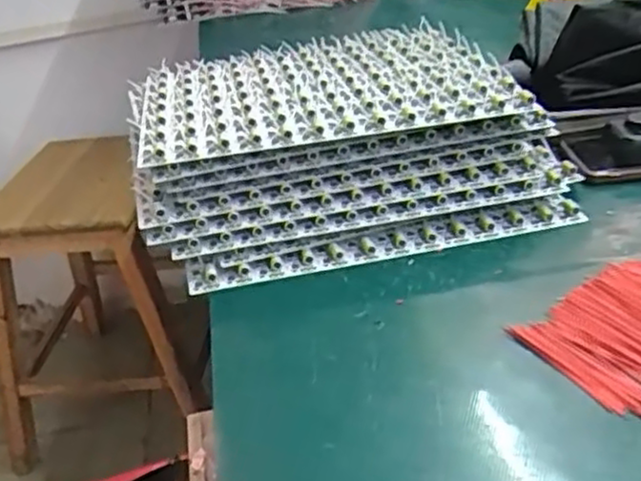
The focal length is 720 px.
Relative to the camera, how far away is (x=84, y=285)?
1.569 meters

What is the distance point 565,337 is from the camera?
1.353ft

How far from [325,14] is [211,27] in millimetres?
192

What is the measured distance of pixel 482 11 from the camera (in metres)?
1.136

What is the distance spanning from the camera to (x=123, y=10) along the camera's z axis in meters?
1.257

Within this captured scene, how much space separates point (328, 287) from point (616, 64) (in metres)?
0.366

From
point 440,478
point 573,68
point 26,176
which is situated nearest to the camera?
point 440,478

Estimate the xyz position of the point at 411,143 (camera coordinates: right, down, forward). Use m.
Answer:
(0.067, -0.071, 0.530)

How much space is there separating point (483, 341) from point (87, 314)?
136.8cm

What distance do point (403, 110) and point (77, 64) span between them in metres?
1.055

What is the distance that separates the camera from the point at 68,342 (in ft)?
5.628

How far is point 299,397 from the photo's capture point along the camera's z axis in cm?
39.1

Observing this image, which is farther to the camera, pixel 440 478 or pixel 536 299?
pixel 536 299

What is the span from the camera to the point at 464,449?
351 mm

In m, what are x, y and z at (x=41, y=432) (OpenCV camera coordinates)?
(-0.544, 0.375, 1.406)

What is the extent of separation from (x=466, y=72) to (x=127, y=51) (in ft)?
2.923

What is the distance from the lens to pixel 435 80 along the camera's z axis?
0.586 m

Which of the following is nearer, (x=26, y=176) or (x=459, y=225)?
(x=459, y=225)

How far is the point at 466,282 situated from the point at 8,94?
51.56 inches

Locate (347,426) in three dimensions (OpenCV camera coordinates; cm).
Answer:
(1.4, 9.5, 36.9)

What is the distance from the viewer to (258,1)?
117.1 centimetres

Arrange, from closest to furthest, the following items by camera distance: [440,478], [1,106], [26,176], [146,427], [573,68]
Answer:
1. [440,478]
2. [573,68]
3. [26,176]
4. [146,427]
5. [1,106]

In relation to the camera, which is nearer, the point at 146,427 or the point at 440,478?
the point at 440,478
